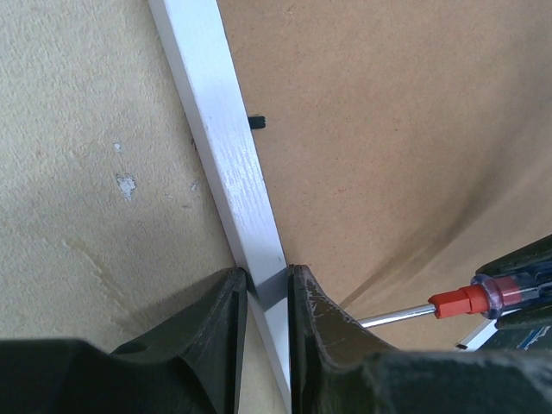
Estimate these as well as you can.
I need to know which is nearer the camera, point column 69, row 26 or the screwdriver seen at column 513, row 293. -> Point column 69, row 26
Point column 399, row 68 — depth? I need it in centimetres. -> Approx. 15.4 centimetres
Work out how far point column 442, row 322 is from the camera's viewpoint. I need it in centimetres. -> Approx. 23.4 centimetres
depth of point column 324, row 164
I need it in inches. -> Approx. 5.8 inches
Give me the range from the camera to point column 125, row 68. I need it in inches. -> Approx. 4.4 inches
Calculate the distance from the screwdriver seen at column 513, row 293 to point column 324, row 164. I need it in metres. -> Approx. 0.106 metres
